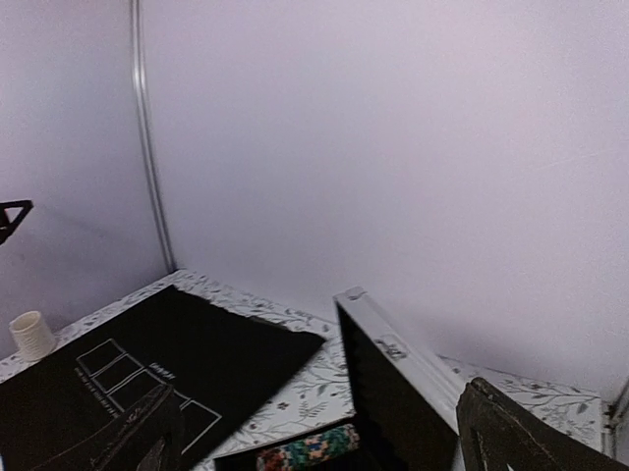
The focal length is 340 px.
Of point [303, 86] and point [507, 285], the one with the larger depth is point [303, 86].
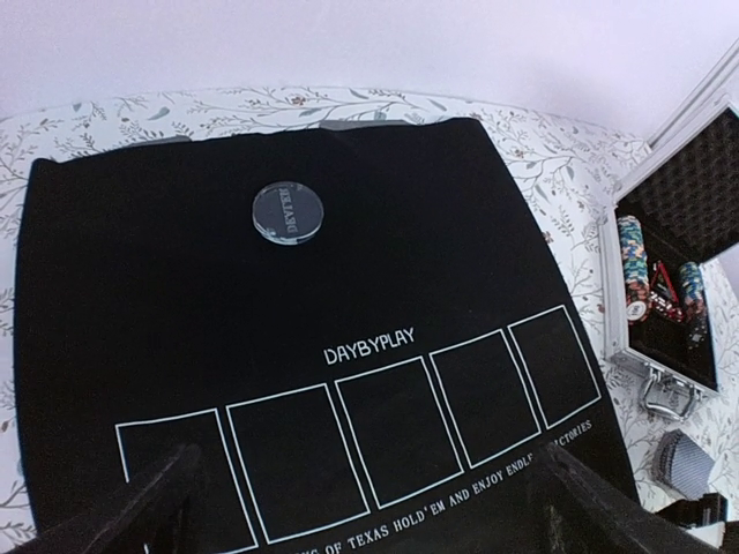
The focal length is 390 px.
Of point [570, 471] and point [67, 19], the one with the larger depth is point [67, 19].
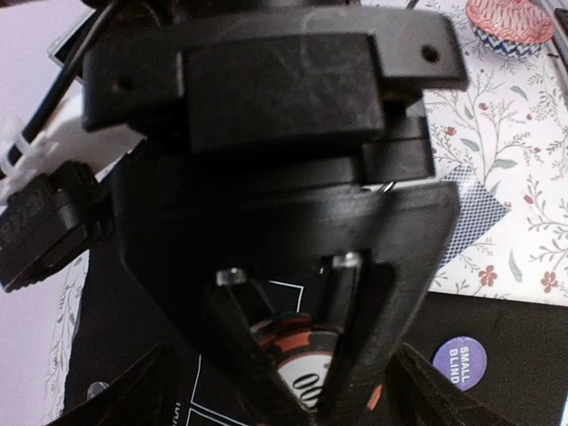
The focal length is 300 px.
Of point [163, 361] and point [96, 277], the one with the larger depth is point [96, 277].
